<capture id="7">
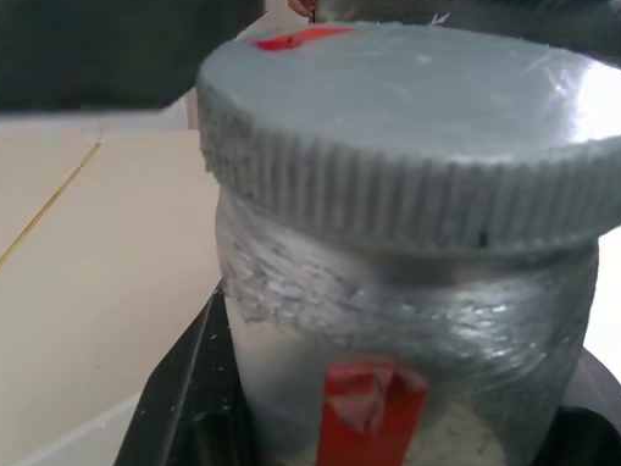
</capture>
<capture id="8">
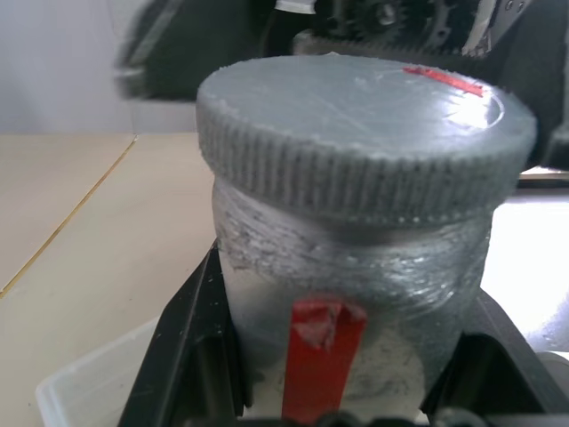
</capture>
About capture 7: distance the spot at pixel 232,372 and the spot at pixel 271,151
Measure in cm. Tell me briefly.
It comes to 3.1 centimetres.
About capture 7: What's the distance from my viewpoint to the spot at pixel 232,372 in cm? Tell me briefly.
6.4 centimetres, roughly.
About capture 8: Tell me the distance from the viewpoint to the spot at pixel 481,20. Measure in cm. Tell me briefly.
The camera is 8.7 centimetres from the spot at pixel 481,20.
